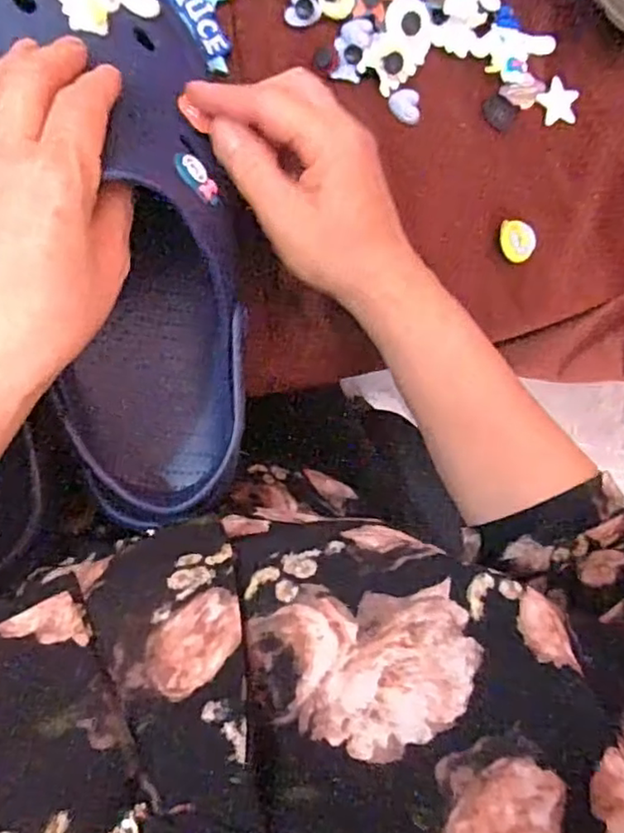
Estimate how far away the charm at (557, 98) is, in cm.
39.0
